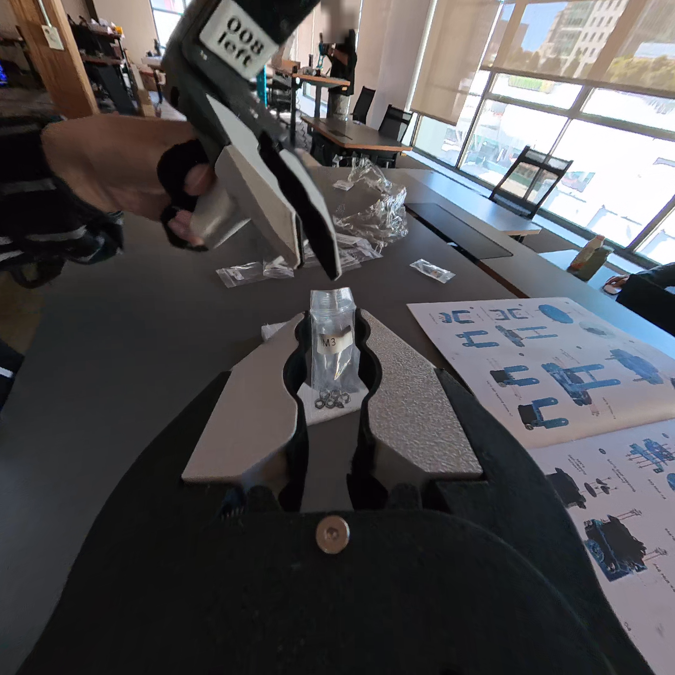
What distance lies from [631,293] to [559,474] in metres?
1.401

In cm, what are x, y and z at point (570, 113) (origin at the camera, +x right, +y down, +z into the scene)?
(233.6, -224.8, 283.6)

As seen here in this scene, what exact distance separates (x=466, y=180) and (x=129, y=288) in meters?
4.670

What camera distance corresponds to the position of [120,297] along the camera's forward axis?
0.312 metres

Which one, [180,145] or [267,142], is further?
[267,142]

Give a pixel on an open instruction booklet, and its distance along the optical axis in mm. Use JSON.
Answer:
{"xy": [547, 365], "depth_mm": 310}

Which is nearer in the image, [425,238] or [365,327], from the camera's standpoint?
[365,327]

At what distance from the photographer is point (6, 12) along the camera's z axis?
16.174ft

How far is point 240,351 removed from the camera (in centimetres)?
28.1

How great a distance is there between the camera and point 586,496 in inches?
8.71

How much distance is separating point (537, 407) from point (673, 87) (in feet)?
12.290

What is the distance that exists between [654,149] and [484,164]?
67.65 inches

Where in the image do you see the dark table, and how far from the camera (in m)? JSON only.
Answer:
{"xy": [146, 328], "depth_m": 0.285}

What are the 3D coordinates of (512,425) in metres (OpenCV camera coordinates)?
(0.156, 0.078, 0.252)

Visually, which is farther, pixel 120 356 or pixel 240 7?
pixel 120 356

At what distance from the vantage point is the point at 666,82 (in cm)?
225.2

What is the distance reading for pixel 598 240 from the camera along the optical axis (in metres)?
1.391

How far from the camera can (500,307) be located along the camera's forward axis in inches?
15.88

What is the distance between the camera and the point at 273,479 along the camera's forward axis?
0.227 ft
